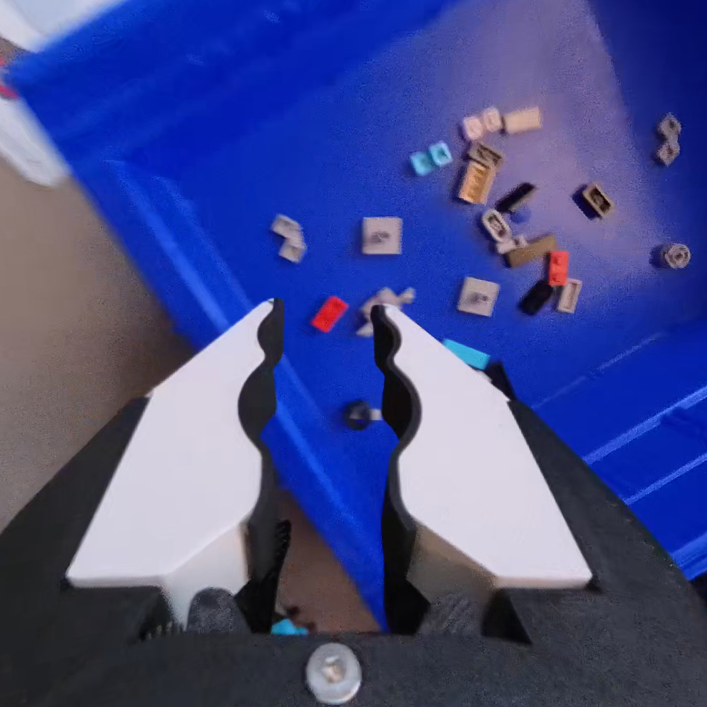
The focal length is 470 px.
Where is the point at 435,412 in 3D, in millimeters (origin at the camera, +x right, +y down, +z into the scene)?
(16, 12, 93)

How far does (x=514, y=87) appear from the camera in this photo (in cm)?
21.0

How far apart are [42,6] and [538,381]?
0.27 meters

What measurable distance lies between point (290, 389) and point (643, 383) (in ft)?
0.54

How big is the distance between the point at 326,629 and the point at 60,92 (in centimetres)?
27.4

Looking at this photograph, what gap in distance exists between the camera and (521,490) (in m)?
0.08

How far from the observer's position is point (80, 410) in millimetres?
220

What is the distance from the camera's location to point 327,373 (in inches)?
8.97

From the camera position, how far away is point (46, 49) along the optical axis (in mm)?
99

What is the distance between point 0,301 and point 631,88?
0.983 ft

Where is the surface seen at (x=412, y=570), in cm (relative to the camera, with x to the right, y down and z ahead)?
(0.9, 3.4, 7.4)

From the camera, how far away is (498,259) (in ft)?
0.74

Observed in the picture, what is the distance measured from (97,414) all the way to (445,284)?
17.9 cm

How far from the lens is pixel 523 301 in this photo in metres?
0.23

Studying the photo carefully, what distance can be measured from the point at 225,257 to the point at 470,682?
0.19m

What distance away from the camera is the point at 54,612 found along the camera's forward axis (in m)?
0.06

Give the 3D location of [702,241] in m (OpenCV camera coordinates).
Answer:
(0.171, -0.055, 0.238)

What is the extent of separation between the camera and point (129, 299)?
211mm
